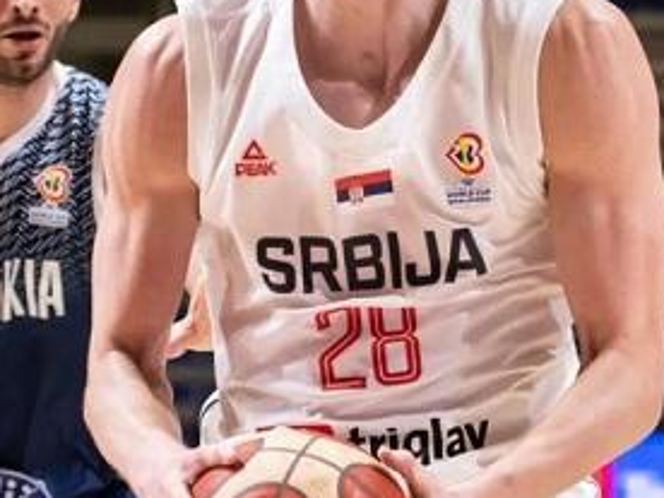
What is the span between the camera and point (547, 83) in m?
3.19

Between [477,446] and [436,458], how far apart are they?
6 centimetres

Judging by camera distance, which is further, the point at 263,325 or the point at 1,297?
the point at 1,297

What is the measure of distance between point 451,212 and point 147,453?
0.53 m

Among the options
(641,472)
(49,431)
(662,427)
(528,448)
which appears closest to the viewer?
(528,448)

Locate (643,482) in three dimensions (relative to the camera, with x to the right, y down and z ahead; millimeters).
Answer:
(1681, 1259, 12770)

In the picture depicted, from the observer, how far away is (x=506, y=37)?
322cm

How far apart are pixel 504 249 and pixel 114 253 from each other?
0.55m

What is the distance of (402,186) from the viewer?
3.17 metres

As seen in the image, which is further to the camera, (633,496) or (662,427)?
(662,427)

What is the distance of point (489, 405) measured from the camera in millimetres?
3194

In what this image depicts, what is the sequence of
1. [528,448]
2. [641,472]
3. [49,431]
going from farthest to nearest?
[641,472] > [49,431] > [528,448]

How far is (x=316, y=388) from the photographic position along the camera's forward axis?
10.4ft

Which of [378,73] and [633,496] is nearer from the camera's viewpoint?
[378,73]

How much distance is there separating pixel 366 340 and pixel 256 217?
0.75 feet

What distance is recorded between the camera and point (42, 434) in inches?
159

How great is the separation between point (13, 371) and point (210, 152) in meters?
0.97

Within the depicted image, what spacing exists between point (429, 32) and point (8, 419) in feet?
3.88

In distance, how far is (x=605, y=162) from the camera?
10.3ft

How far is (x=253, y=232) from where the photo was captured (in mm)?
3218

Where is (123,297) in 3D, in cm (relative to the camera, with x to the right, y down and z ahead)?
(-29, 7, 329)

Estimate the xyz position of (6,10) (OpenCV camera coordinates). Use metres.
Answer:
(-0.60, -0.44, 4.28)

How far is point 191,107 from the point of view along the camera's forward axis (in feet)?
10.8
